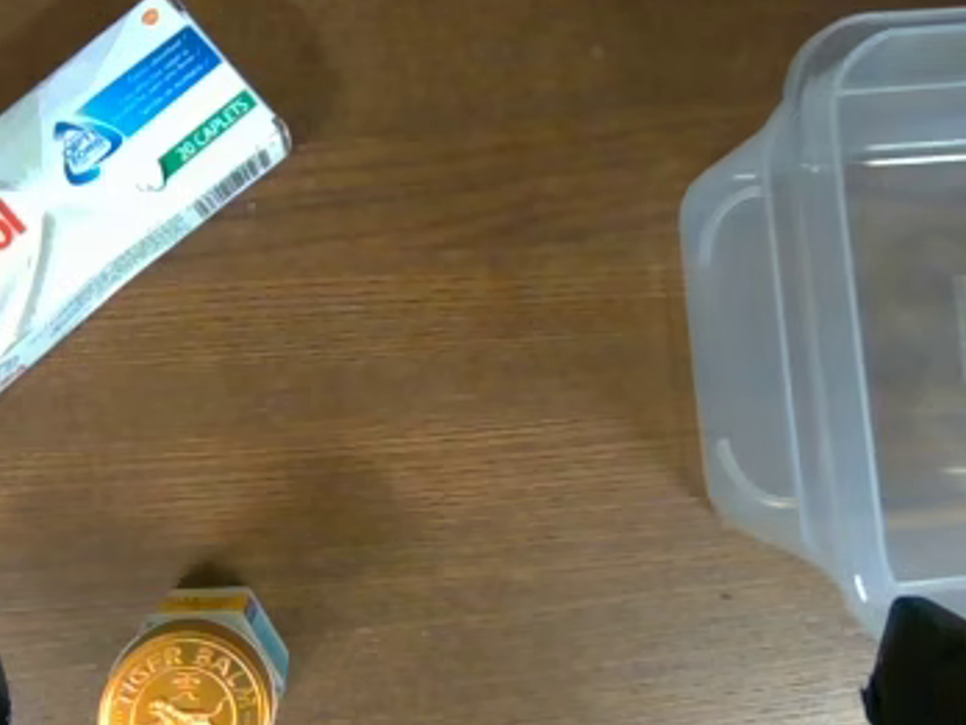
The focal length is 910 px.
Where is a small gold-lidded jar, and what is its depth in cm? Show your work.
Location: (195, 690)
Edges: (116, 666), (274, 718)
Size in the image = √((274 − 116)² + (718 − 666)²) = 166 px
Physical size ≈ 3.8 cm
Distance from the camera = focal length × physical size ÷ size in the image = 910 × 3.8 ÷ 166 = 20.8 cm
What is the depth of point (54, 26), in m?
0.263
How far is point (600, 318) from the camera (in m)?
0.276
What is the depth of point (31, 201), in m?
0.228
